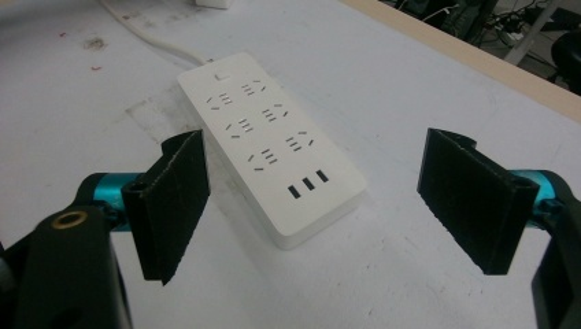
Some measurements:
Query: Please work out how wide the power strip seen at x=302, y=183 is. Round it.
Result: 3 inches or so.
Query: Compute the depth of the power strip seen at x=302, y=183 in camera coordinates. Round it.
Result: Its depth is about 9 inches.
